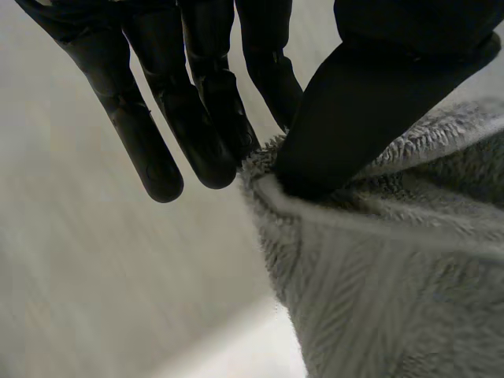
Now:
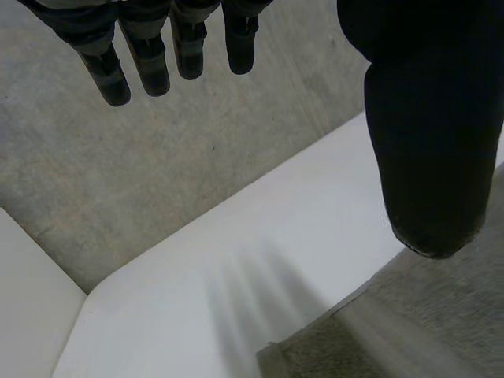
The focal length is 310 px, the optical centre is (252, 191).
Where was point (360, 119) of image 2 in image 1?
hidden
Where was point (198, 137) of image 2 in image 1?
[192, 268]
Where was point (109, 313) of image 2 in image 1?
out of view
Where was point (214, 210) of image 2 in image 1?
[204, 347]
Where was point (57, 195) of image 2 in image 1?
[36, 334]
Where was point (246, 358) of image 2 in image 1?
out of view
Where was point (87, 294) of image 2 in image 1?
out of view
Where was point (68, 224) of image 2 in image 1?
[42, 366]
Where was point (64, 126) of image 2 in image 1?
[56, 260]
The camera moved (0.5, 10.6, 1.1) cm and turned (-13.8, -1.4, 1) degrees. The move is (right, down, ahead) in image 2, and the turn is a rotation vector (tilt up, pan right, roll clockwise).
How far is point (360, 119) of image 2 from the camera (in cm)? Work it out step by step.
Match in image 1: hidden, so can't triangulate
Estimated depth: about 61.7 cm
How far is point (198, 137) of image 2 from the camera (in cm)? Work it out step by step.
Match in image 1: (192, 268)
Lens distortion: small
Corrected for the turn = (192, 268) rotated by (13.8, 1.4, -1) degrees = (202, 193)
Disparity in y = 193 - 137 = 56 px
Pixels from centre = 193 - 191 = 2 px
Depth = (focal length * move down - pixels from centre * move ahead) / disparity = (310 * 10.6 - 2 * 1.1) / 56 = (3286 - 2.2) / 56 = 3283.8 / 56 = 58.6 cm
